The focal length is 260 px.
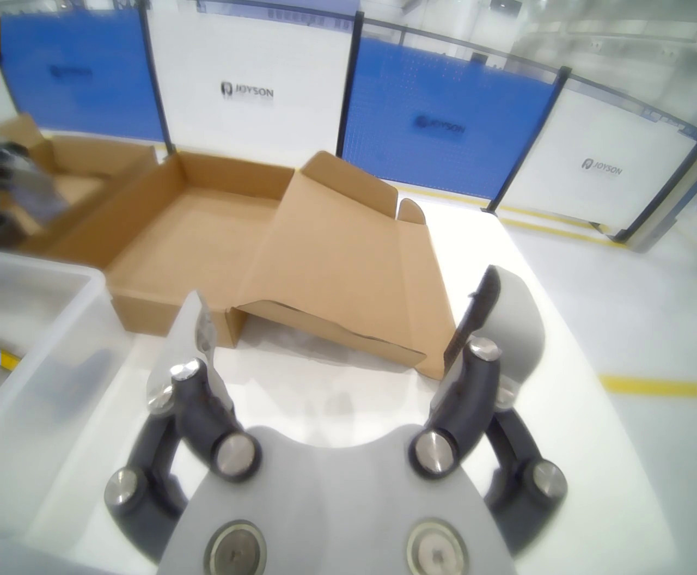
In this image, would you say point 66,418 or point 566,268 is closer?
point 66,418

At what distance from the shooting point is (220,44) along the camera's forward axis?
1.777 metres

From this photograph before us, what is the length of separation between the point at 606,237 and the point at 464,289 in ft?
11.747

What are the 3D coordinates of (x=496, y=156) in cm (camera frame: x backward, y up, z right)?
(-221.1, 104.9, 136.8)

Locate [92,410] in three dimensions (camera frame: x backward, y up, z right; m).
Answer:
(-0.222, -0.120, -0.221)

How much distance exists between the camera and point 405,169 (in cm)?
232.6

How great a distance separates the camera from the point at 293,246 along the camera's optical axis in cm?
32.9

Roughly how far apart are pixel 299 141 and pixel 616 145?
110.11 inches

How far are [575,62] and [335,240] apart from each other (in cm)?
266.7

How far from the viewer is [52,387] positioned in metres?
0.171

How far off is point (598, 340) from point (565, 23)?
7.070 feet

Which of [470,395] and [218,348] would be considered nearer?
[470,395]

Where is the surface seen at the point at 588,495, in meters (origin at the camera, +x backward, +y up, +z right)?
(-0.225, -0.214, 0.245)

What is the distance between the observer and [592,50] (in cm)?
164.1

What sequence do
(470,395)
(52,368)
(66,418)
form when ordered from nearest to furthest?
(470,395), (52,368), (66,418)

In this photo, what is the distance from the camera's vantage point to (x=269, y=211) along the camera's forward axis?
47.3cm

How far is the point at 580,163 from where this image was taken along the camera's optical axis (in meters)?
2.219

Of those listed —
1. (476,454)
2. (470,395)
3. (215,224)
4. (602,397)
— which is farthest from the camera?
(215,224)

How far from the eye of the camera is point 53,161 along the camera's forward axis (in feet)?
1.507

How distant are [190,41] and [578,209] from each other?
148.45 inches

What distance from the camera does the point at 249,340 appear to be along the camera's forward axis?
294 mm

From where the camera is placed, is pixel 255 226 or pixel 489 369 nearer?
pixel 489 369

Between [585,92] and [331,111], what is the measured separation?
78.79 inches
